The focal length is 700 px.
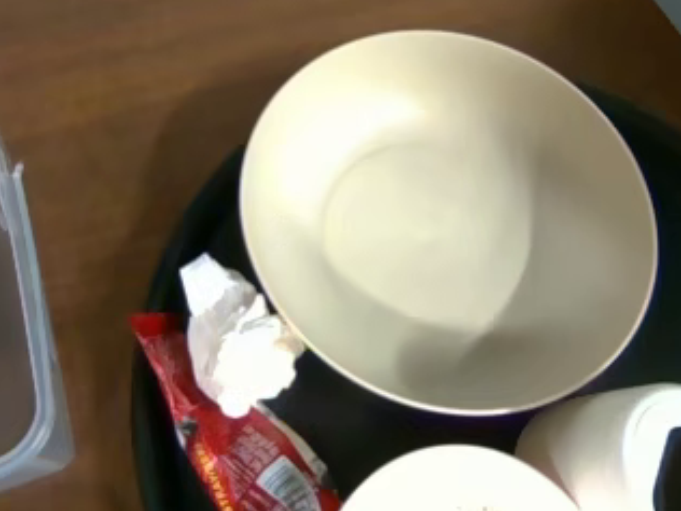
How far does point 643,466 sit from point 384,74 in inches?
8.99

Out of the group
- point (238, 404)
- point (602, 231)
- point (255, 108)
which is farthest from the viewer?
point (255, 108)

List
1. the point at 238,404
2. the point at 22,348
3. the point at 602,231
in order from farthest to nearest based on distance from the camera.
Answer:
the point at 602,231
the point at 22,348
the point at 238,404

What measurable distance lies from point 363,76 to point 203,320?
0.158 meters

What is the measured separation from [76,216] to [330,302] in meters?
0.141

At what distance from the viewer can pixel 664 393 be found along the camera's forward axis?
276 millimetres

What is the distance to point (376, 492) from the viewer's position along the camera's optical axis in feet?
0.936

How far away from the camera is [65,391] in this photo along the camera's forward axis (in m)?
0.327

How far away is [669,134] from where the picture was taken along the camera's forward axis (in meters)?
0.416

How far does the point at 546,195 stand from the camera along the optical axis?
388 mm

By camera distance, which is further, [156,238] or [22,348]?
[156,238]

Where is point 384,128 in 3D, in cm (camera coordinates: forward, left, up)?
(39.5, -2.5, 7.2)

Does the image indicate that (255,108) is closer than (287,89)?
No

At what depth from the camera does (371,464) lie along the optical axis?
0.334 m

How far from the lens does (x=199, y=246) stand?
1.134 ft

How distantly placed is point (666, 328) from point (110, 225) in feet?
0.985

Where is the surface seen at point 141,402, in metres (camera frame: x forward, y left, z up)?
(0.307, 0.088, -0.064)

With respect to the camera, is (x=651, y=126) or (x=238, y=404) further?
(x=651, y=126)

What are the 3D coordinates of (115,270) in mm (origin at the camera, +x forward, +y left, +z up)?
(354, 115, -8)

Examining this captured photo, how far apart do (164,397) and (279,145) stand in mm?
131

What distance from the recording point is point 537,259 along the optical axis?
38.1 cm

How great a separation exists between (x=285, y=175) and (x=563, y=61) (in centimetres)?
21.7

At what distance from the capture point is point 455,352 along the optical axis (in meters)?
0.354
